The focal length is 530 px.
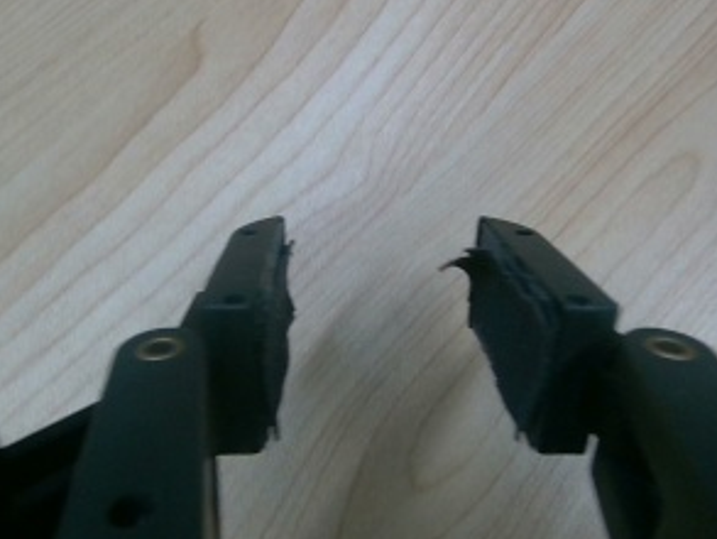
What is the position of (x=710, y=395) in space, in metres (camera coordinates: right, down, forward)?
(0.041, 0.015, 0.063)

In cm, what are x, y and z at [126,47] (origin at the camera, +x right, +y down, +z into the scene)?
(-7.0, -6.7, 15.7)

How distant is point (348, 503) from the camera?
108mm

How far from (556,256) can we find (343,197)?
0.062 meters

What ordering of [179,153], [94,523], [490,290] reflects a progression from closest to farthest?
[94,523] → [490,290] → [179,153]

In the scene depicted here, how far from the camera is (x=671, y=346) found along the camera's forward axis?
2.86 inches

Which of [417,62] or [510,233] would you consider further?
[417,62]

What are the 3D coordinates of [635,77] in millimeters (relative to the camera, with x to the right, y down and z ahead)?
(74, -51, 143)

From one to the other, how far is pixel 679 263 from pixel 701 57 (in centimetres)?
6.2

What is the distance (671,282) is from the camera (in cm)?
12.2

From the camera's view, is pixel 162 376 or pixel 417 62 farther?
pixel 417 62

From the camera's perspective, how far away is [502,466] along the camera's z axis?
0.109 m

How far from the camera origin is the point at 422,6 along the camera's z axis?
6.17 inches

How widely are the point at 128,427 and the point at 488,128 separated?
0.114m

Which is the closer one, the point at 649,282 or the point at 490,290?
the point at 490,290

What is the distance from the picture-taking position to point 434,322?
12.1cm

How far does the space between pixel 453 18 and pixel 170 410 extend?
13.8 cm

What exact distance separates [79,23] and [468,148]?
0.127m

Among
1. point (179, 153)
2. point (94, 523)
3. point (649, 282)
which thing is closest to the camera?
point (94, 523)

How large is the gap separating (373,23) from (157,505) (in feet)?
0.472

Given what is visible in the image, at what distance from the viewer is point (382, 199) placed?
13.4 cm

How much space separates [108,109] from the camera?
14.9 cm

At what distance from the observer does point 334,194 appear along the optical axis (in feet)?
0.443
